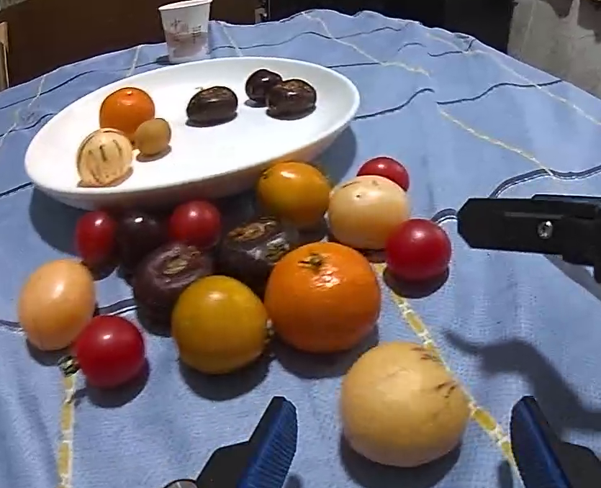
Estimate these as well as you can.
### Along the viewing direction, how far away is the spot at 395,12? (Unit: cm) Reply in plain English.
Depth: 139.0 centimetres.

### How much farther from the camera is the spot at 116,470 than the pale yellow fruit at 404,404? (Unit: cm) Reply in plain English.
Looks like 2.2 centimetres.

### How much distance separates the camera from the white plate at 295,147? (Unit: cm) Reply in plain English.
Roughly 24.0 centimetres from the viewpoint.

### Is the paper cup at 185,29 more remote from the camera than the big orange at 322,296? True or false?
true

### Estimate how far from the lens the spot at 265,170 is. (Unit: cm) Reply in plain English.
About 23.4 centimetres.

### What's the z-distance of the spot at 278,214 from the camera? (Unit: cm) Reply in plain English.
Close to 22.5 centimetres.

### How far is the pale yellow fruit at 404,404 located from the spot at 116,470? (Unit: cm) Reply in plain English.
Close to 10.7 centimetres.

